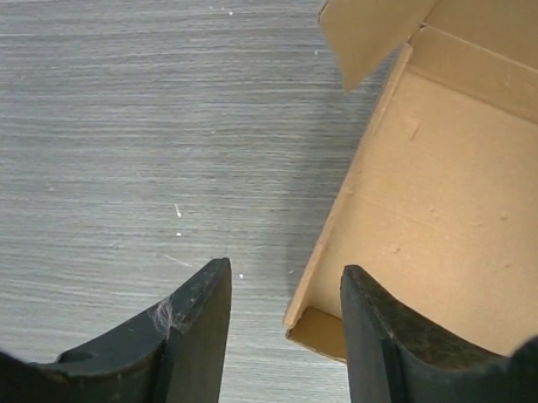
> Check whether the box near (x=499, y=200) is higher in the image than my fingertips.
yes
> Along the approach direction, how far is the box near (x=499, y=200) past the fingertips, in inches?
around 4.9 inches
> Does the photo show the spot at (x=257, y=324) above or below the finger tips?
below
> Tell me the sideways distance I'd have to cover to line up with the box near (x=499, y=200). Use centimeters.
14.6 centimeters right
